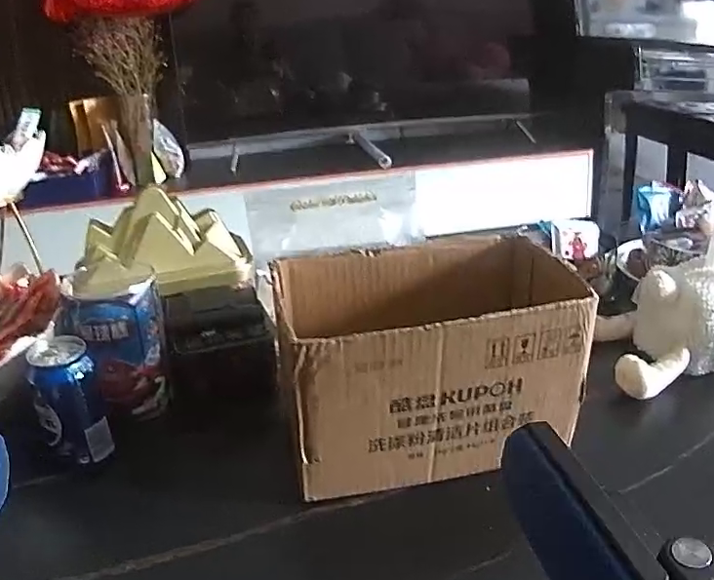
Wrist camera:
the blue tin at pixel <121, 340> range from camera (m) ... 0.513
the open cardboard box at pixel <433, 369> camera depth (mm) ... 415
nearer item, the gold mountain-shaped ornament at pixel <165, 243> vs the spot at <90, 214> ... gold mountain-shaped ornament at pixel <165, 243>
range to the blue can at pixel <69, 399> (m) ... 0.446
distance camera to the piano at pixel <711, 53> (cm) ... 150.9
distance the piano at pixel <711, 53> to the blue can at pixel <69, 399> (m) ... 1.892
